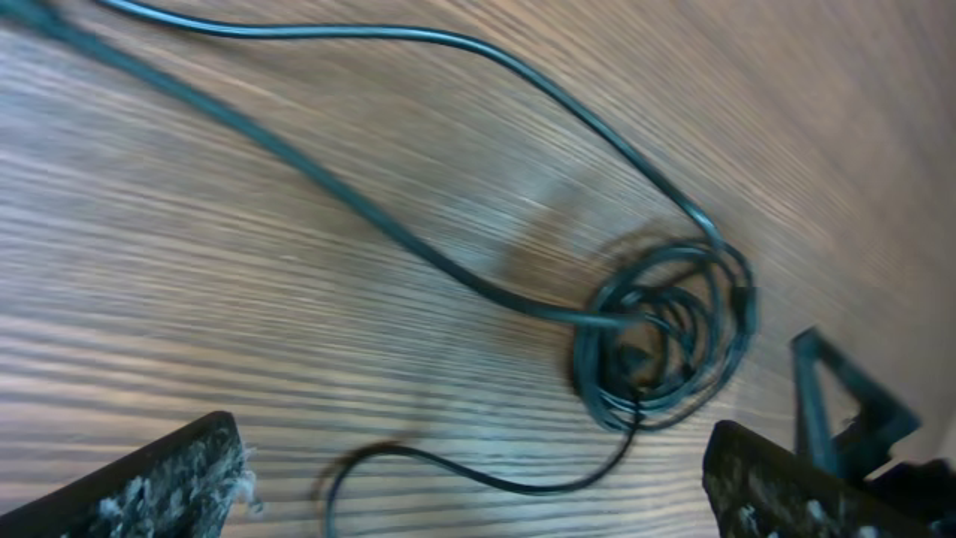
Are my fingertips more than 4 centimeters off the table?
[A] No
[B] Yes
[B] Yes
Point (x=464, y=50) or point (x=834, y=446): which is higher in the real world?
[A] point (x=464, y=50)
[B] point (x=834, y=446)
[B] point (x=834, y=446)
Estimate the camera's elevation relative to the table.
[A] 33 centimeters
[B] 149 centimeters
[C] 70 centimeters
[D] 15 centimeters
[D] 15 centimeters
